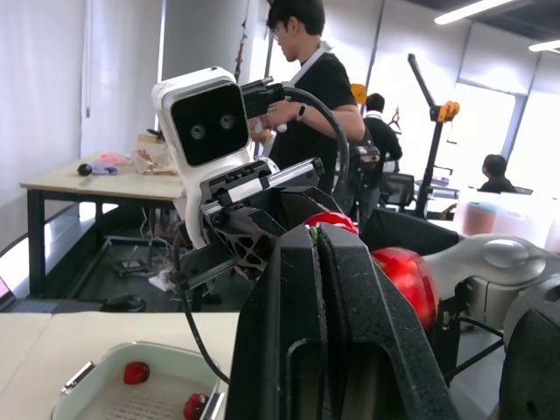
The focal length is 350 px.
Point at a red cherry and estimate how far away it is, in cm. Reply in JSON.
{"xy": [136, 371], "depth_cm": 42.6}
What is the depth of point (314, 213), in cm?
15.9
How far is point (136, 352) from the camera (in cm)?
44.3
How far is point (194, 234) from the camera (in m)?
0.199
